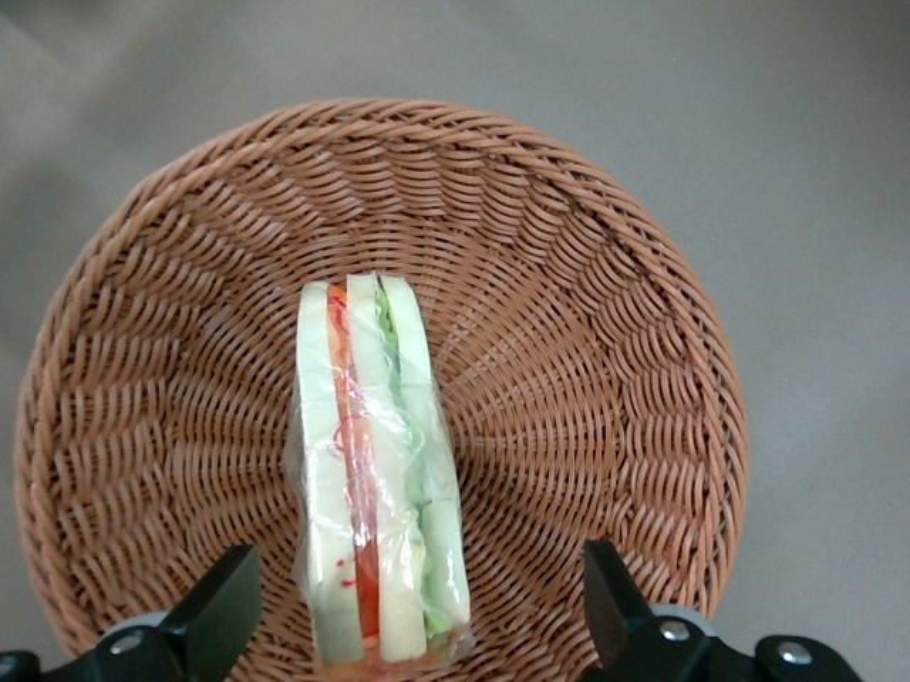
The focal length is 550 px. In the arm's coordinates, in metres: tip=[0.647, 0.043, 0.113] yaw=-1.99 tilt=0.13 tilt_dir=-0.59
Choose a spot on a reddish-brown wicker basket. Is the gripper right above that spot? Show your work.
Reddish-brown wicker basket: at (586, 375)
Where the gripper would land: (418, 521)
Gap right in the image ≈ 0.077 m
Gap up in the image ≈ 0.034 m
Image right, in the arm's axes = (cos(yaw), sin(yaw)) = (cos(-1.99), sin(-1.99)) = (-0.407, -0.913)
Image up, in the arm's axes = (-sin(yaw), cos(yaw)) = (0.913, -0.407)
Move = gap right * image right + gap up * image up = 0.077 * (-0.407, -0.913) + 0.034 * (0.913, -0.407) = (0.000, -0.084) m
New position = tip + move = (0.647, 0.043) + (0.000, -0.084) = (0.647, -0.041) m
Length of the move = sqrt(0.000^2 + (-0.084)^2) = 0.084 m
Lined up (within 0.02 m)? 0.084 >= 0.02, so no
